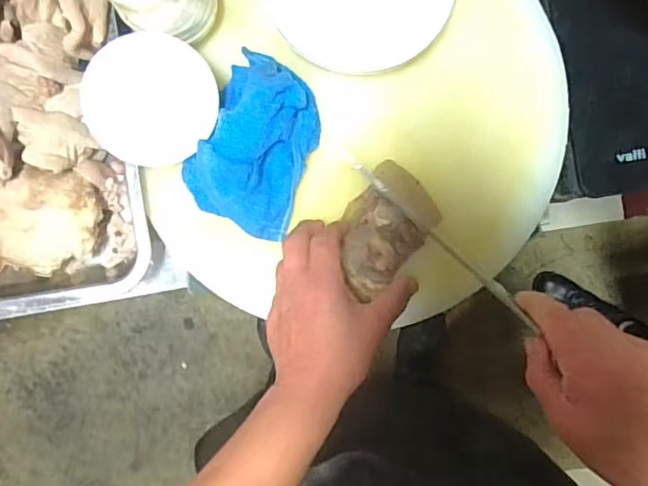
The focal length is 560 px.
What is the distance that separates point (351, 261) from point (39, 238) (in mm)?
291

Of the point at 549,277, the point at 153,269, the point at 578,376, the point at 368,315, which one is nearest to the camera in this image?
the point at 578,376

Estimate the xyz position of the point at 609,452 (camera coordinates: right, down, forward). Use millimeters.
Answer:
(171, 125, 332)

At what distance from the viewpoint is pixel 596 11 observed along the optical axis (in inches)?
22.47

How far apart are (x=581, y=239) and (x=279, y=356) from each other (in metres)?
1.044

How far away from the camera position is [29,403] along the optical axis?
1.400 metres

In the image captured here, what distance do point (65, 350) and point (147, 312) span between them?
0.207 m

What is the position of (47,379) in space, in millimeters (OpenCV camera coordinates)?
(-655, 323, 1382)

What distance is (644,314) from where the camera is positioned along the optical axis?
1.185 m

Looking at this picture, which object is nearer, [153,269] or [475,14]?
[475,14]

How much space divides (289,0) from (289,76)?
0.241ft

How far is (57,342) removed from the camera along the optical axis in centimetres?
136.0

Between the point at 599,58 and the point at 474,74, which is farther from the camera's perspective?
the point at 599,58

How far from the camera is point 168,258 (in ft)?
1.851

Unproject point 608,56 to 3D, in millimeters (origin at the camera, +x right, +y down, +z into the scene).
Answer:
(307, -201, 575)

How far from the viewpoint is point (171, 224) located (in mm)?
561

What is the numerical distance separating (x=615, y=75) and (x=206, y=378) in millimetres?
1094

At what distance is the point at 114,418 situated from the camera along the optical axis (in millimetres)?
1387

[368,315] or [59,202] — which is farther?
[59,202]

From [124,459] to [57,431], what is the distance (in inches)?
6.86

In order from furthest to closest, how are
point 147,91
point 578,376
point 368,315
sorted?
point 147,91
point 368,315
point 578,376

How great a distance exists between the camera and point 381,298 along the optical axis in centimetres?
44.8

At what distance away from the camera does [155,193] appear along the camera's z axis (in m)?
0.550
